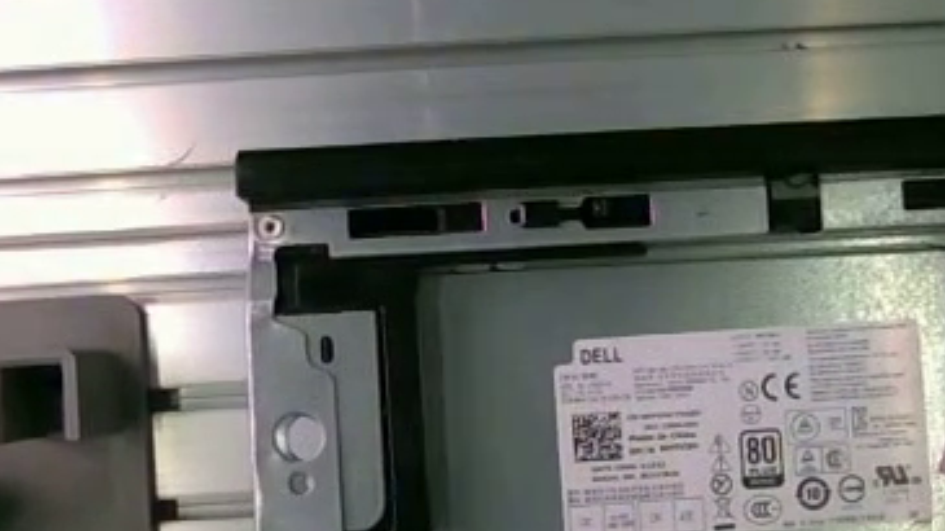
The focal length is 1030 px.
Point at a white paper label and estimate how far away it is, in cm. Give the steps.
Position in the image: (708, 431)
Edges: (561, 444), (922, 419)
Size in the image = √((922 − 561)² + (444 − 419)²) = 362 px
True size ≈ 7.6 cm
Distance = focal length × true size ÷ size in the image = 1030 × 7.6 ÷ 362 = 21.6 cm
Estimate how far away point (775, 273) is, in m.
0.214
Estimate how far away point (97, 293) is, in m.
0.375
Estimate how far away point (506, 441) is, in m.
0.214
